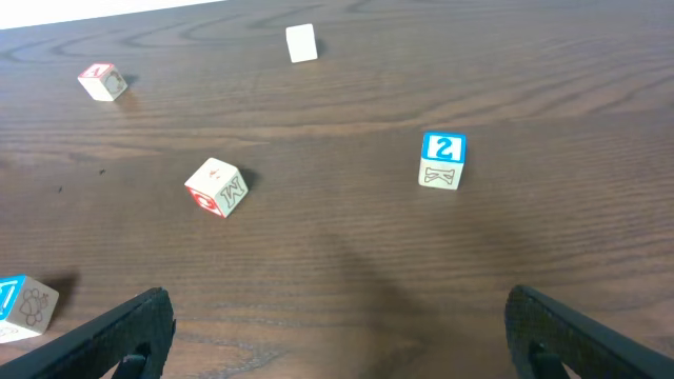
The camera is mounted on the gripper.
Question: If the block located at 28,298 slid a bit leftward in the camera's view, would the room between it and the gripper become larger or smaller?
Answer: Larger

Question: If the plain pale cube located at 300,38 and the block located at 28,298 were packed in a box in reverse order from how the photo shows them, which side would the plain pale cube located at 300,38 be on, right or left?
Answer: Left

